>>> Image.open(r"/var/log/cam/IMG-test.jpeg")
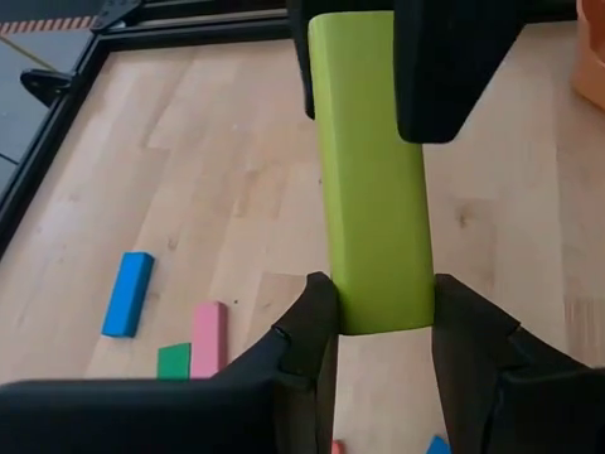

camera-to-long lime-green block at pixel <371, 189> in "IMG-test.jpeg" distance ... 9.6cm
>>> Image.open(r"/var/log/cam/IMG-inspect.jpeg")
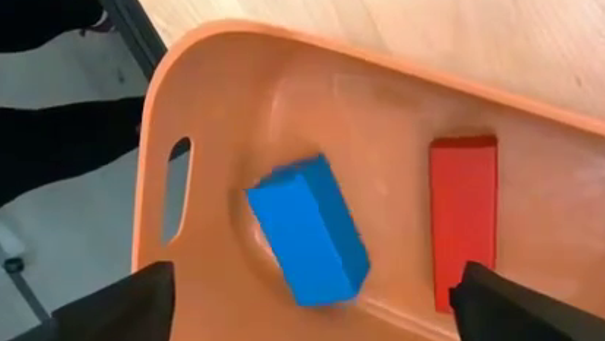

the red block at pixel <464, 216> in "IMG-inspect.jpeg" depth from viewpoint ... 19.2cm
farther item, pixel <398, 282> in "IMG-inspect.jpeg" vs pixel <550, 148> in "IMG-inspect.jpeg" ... pixel <398, 282> in "IMG-inspect.jpeg"
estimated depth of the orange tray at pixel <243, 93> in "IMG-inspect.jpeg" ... 19.5cm
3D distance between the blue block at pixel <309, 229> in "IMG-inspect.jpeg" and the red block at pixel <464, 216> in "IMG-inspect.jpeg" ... 6.2cm
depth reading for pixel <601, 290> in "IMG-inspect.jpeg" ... 19.8cm
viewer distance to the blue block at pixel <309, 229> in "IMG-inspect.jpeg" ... 20.0cm
